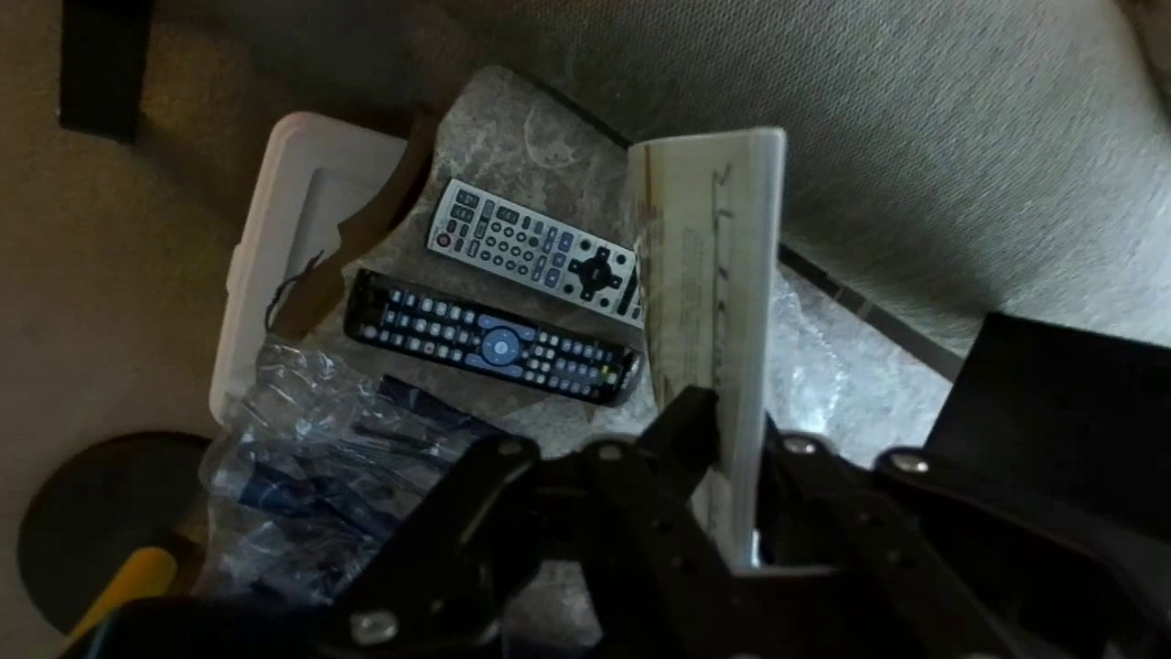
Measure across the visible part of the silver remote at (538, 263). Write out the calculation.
Actual size ≈ 5.0 cm
Edge pixels: (529, 288), (555, 220)
Apparent size = √((555 - 529)² + (288 - 220)²) = 73 px
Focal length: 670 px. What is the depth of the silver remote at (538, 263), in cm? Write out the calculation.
Distance = focal length · actual size / apparent size = 670 · 5.0 / 73 = 45.9 cm
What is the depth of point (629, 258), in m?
0.471
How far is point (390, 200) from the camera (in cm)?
57.5
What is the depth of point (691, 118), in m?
0.389
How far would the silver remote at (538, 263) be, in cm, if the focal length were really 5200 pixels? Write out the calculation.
Distance = focal length · actual size / apparent size = 5200 · 5.0 / 73 = 356.2 cm
